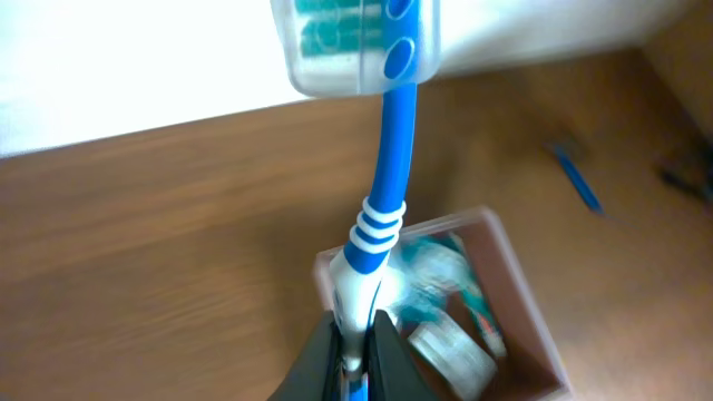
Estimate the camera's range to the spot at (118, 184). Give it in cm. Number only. 42.9
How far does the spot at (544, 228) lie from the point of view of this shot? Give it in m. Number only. 0.508
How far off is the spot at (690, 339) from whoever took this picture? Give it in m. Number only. 0.485
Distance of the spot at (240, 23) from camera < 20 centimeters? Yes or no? No.
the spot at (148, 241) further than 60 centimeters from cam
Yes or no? No.
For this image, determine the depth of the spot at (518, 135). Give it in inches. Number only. 22.1
